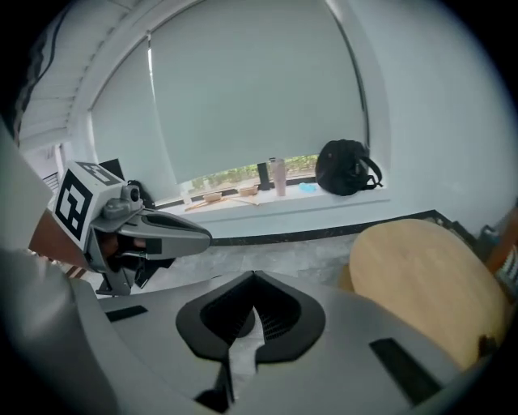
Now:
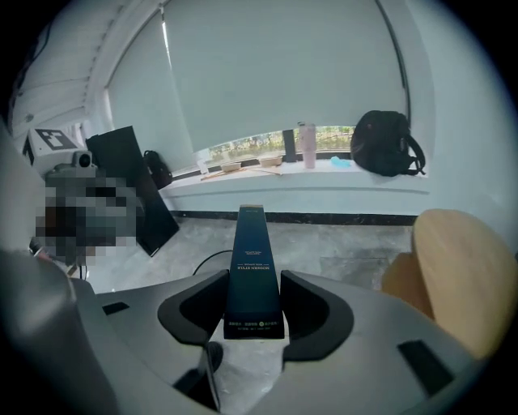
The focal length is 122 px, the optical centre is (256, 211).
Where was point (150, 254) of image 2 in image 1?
[140, 286]
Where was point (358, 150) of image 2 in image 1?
[321, 176]
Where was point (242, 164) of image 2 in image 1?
[222, 194]
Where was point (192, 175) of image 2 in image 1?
[175, 204]
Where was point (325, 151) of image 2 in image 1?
[294, 178]
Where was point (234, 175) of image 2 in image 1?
[216, 206]
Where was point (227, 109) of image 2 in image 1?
[207, 145]
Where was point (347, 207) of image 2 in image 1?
[317, 225]
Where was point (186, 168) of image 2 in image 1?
[169, 197]
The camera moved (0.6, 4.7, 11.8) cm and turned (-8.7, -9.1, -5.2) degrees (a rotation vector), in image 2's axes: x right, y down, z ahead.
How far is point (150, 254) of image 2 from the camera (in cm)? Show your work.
Same point in image 1: (140, 286)
Lens distortion: too large to triangulate
Depth ≈ 84.3 cm
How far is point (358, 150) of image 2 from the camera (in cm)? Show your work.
Same point in image 1: (321, 176)
Lens distortion: too large to triangulate
Depth ≈ 51.8 cm
